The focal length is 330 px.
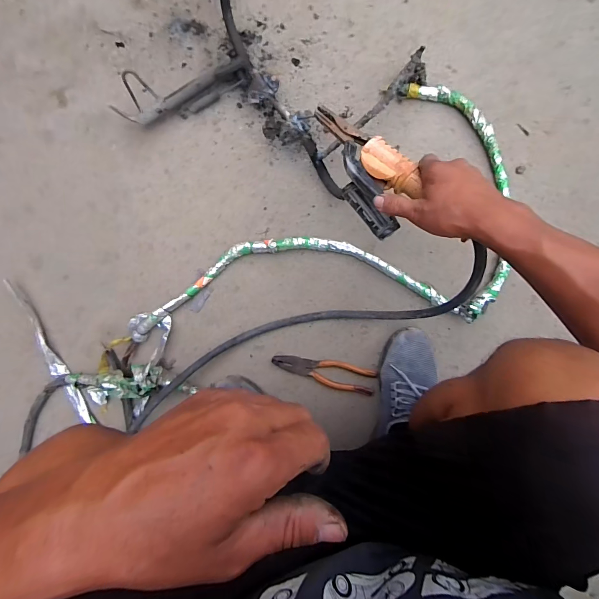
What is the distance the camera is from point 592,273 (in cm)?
30.0

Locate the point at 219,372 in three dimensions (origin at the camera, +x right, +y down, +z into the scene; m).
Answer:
(-0.145, 0.133, 0.606)

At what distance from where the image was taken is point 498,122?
0.562 meters

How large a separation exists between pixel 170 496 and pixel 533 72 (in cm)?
75.2

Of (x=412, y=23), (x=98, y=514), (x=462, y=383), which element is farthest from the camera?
(x=412, y=23)

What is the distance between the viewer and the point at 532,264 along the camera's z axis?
318 millimetres

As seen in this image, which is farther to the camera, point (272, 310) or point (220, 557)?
point (272, 310)

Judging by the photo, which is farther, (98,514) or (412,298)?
(412,298)

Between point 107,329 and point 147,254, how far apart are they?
156mm

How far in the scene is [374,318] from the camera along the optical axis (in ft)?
1.869

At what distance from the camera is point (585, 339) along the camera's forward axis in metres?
0.316

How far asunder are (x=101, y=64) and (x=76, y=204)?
0.242 meters

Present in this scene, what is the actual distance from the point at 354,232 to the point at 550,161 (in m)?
0.343

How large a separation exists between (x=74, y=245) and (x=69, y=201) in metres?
0.077

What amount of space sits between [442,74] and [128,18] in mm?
538

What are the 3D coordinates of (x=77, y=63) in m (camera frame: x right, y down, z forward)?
(-0.381, -0.406, 0.571)

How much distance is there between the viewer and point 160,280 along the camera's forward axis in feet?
1.995

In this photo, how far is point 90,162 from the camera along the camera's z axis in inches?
22.96

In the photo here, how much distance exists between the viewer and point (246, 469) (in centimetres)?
15.3

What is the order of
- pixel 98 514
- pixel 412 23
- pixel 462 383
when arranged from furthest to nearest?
pixel 412 23 → pixel 462 383 → pixel 98 514

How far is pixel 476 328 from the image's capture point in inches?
23.29

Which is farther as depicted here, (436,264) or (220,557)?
(436,264)

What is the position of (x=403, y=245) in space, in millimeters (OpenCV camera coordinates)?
(184, -95, 588)
